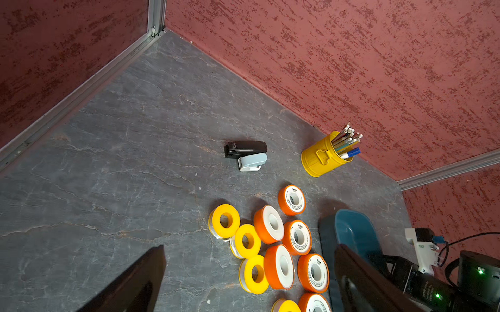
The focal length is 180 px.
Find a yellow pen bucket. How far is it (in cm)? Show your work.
Pixel: (320, 157)
Opposite edges: (317, 142), (332, 169)
Span in the image = √((332 − 317)² + (169 − 142)²) = 31 px
Physical span ≈ 8.4 cm
Depth = focal length × physical span ÷ span in the image = 180 × 8.4 ÷ 31 = 48.8 cm
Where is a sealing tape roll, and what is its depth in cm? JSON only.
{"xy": [268, 222], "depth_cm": 36.1}
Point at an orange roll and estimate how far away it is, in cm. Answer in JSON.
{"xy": [297, 239], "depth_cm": 43.0}
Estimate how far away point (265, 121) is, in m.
0.557
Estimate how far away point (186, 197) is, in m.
0.343
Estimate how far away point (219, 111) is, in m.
0.481
